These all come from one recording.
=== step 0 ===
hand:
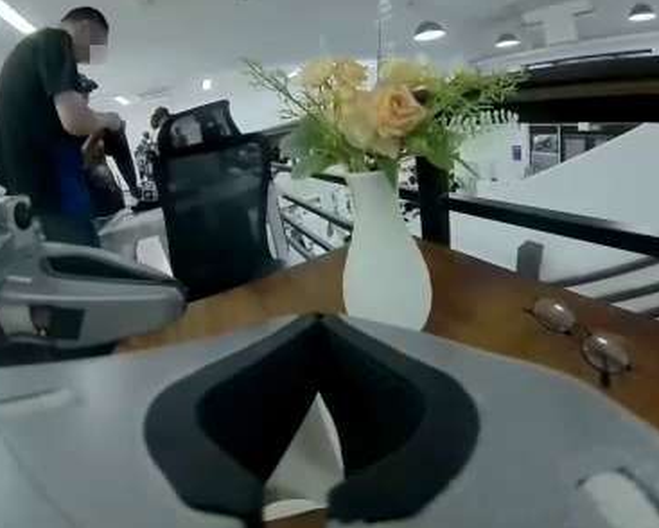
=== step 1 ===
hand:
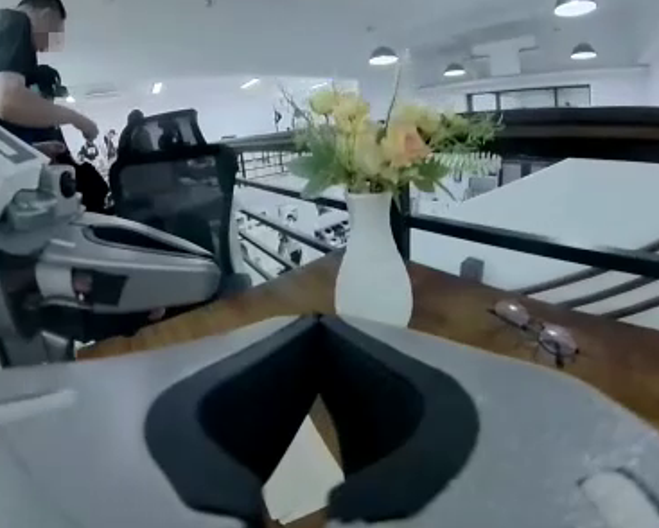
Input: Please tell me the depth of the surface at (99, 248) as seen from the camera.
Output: That's 4.8 inches.
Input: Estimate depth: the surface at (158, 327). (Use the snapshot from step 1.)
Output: Its depth is about 16.5 inches.
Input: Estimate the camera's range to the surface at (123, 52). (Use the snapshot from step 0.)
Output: I'd say 95.0 inches.
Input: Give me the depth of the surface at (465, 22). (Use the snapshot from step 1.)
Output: The depth is 126.7 inches.
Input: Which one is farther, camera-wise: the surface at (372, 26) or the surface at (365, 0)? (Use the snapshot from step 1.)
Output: The more distant is the surface at (372, 26).
